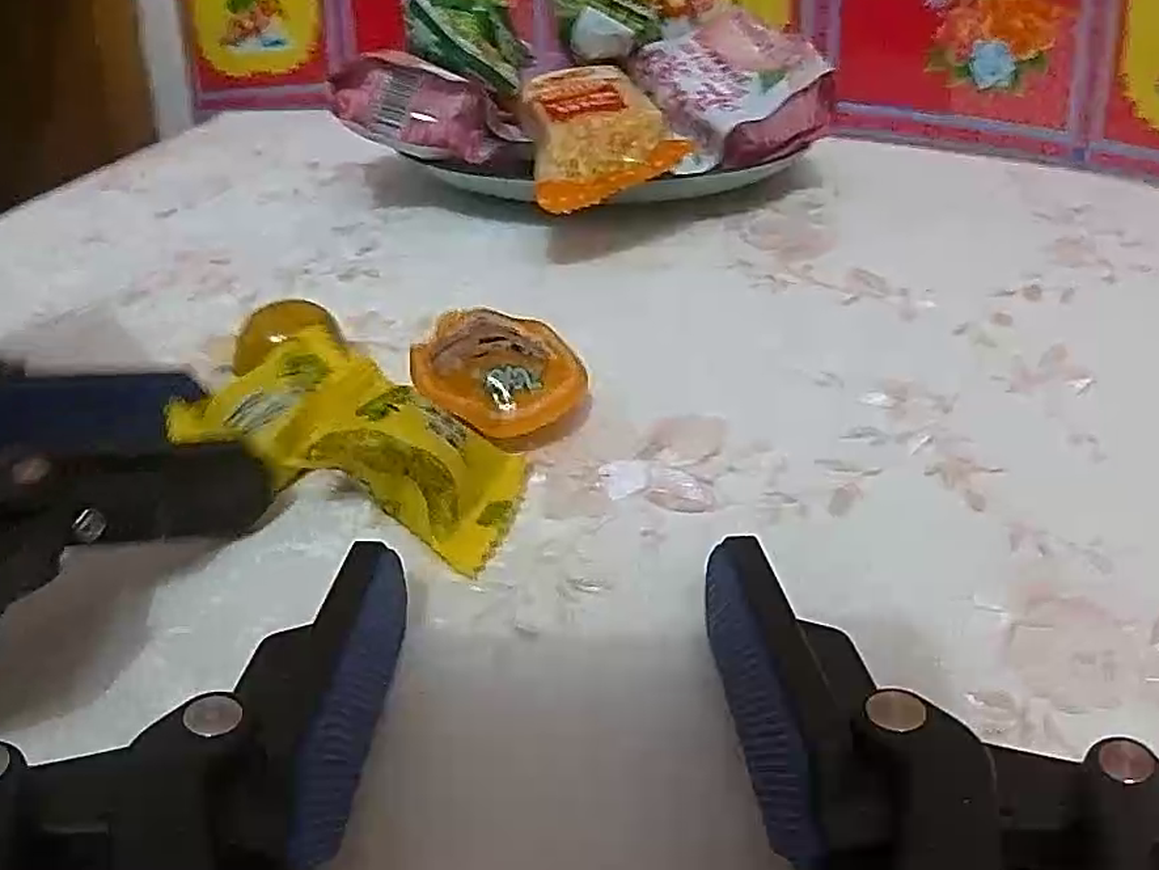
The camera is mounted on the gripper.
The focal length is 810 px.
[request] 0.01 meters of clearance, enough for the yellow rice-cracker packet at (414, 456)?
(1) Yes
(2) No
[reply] (2) No
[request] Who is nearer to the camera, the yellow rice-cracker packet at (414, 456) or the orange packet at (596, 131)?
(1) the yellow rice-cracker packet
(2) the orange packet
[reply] (1) the yellow rice-cracker packet
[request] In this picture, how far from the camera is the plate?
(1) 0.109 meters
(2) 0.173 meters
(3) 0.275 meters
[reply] (3) 0.275 meters
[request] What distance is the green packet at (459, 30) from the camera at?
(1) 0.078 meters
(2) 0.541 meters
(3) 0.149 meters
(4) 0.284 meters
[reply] (4) 0.284 meters
